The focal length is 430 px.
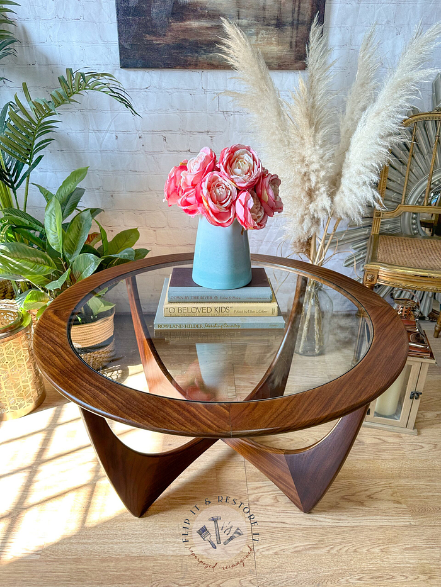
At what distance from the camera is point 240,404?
77cm

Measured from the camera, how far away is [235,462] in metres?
1.39

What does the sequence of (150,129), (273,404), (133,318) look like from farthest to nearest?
(150,129)
(133,318)
(273,404)

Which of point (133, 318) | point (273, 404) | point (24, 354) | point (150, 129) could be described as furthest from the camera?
point (150, 129)

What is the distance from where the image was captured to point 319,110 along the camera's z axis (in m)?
1.58

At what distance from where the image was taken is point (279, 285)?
122 cm

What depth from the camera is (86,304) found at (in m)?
1.09

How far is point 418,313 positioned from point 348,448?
78cm

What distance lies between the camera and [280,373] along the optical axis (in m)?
0.91

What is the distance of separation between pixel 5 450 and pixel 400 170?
1952mm

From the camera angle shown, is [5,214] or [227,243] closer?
[227,243]

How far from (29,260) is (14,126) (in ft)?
1.67

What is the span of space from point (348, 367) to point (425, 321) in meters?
1.58

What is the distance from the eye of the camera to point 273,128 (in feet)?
5.14

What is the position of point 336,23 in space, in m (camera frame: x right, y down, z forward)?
(0.47, -1.10, 1.75)

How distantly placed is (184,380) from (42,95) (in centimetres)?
158

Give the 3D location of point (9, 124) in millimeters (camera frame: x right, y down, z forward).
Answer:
(-773, -619, 1573)

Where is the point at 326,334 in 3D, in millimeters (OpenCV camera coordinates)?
(254, 99, 1034)

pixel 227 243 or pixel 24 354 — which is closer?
pixel 227 243

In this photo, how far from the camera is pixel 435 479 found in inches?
52.9

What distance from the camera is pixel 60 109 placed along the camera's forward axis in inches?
72.5

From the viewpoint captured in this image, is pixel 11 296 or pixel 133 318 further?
pixel 11 296

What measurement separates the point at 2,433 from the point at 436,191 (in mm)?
2066
